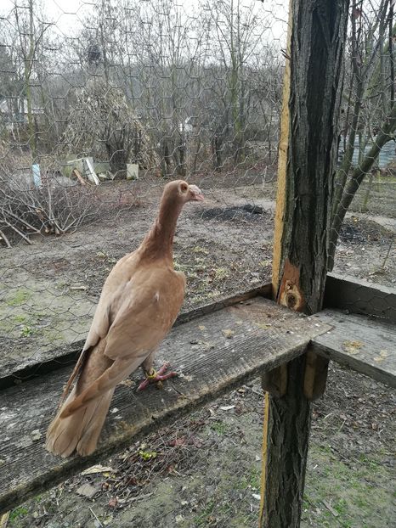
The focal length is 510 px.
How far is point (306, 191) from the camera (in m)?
0.75
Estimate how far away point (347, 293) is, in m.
0.80
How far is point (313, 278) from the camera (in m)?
0.78
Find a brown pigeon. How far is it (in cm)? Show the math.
Pixel: (124, 328)
Opposite edges: (65, 455), (190, 185)
Apparent size = sqrt((190 - 65)**2 + (455 - 185)**2) = 298 px
Real size ~ 34.0 cm
Depth = focal length * real size / apparent size = 510 * 34.0 / 298 = 58.2 cm
